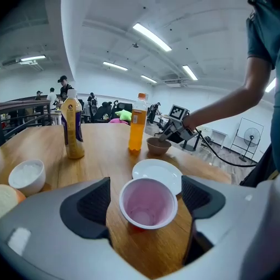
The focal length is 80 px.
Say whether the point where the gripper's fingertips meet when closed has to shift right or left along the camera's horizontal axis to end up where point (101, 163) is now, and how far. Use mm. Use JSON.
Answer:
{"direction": "left", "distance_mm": 148}

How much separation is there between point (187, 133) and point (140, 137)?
207mm

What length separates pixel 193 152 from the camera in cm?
233.3

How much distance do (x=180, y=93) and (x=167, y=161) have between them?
589.3cm

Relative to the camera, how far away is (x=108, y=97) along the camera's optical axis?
499.5 cm

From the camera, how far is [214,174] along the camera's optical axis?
0.790 ft

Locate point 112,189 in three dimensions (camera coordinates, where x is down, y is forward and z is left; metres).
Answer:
(0.119, 0.177, 0.066)

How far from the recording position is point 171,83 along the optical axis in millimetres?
4496

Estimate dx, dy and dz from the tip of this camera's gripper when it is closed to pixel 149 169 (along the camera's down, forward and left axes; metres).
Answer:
(0.044, 0.144, -0.008)

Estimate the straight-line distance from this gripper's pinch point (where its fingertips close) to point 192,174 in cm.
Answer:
22.6

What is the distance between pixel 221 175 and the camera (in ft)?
0.747

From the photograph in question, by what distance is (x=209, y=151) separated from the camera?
2.478 meters

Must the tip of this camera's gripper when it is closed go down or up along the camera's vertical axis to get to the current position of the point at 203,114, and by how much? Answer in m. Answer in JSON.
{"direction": "up", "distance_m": 0.153}

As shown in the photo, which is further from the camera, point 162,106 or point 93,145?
point 162,106

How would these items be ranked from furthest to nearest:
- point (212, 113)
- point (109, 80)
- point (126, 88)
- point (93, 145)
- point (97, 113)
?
point (126, 88)
point (109, 80)
point (97, 113)
point (93, 145)
point (212, 113)

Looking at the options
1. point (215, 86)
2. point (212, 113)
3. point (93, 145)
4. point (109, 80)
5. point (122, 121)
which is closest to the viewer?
point (212, 113)

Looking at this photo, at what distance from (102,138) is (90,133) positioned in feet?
0.383

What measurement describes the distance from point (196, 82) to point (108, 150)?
5.771 m

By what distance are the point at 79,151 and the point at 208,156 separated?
10.189 feet

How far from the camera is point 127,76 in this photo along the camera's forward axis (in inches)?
193.06

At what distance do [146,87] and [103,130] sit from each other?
22.642ft

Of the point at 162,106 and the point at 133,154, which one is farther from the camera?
the point at 162,106

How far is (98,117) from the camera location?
5.939 ft

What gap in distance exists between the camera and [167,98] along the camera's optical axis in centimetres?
533.4

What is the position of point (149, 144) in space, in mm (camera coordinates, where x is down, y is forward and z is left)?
(20, 350, -38)

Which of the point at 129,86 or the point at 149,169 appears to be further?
the point at 129,86

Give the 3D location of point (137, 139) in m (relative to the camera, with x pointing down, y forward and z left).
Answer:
(-0.001, 0.359, 0.013)
